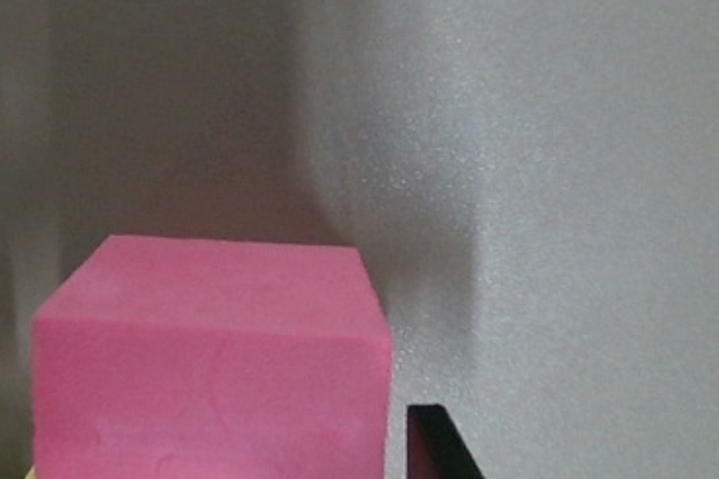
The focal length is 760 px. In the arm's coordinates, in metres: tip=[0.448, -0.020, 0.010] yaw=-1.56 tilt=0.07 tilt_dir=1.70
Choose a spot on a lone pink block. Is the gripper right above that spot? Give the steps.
Lone pink block: at (205, 441)
Where the gripper would land: (198, 425)
Error right in the image ≈ 0.006 m
Error up in the image ≈ 0.017 m (measured parallel to the ground, though from here the point appears below the landing spot)
Image right, in the arm's axes = (cos(yaw), sin(yaw)) = (cos(-1.56), sin(-1.56)) = (0.011, -1.000)
Image up, in the arm's axes = (-sin(yaw), cos(yaw)) = (1.000, 0.011)
Move = error right × image right + error up × image up = 0.006 × (0.011, -1.000) + 0.017 × (1.000, 0.011) = (0.017, -0.006) m
New position = tip + move = (0.448, -0.020) + (0.017, -0.006) = (0.465, -0.026) m
Length of the move = √(0.017² + (-0.006)²) = 0.018 m
Lined up (within 0.02 m)? 0.018 < 0.02, so yes
